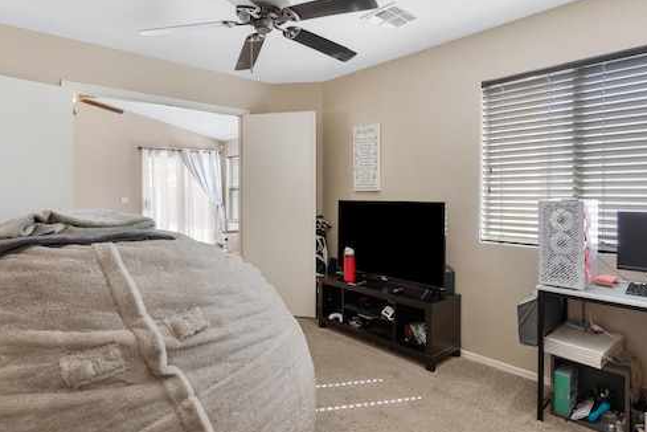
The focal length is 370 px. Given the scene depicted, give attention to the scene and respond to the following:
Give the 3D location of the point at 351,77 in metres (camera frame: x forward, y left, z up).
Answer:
(3.76, -0.28, 1.42)

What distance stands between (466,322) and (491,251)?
0.61 m

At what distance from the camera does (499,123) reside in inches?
110

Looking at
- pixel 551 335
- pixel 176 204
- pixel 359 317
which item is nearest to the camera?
pixel 551 335

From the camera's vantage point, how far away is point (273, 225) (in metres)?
3.88

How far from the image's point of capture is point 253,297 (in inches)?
53.7

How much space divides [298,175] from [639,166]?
2636mm

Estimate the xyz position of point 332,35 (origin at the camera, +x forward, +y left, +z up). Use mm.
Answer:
(2837, -69, 1413)

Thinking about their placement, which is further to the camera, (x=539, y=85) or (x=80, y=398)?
(x=539, y=85)

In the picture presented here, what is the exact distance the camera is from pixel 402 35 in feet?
9.29

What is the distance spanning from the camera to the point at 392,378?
264cm

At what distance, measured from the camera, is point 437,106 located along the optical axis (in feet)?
10.0

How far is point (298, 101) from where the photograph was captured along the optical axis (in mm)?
4118

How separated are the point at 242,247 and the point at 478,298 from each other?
7.53 ft

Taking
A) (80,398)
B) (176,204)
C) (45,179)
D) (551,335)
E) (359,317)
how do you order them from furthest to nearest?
(176,204), (359,317), (45,179), (551,335), (80,398)

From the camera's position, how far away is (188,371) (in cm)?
105

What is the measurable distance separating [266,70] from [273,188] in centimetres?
119

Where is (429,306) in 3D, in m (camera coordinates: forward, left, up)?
(2.74, -0.75, -0.64)

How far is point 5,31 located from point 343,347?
352 centimetres

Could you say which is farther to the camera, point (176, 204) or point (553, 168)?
point (176, 204)

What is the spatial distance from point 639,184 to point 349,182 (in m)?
2.26

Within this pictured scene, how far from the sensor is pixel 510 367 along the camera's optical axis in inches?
109

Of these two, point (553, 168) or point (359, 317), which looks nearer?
point (553, 168)
